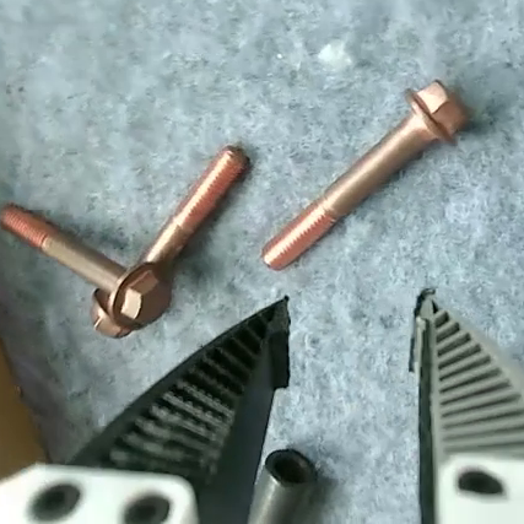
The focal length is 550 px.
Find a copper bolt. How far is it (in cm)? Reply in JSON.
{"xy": [438, 115], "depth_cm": 14.8}
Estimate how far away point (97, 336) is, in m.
0.205
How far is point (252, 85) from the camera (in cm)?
17.3
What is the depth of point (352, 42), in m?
0.164
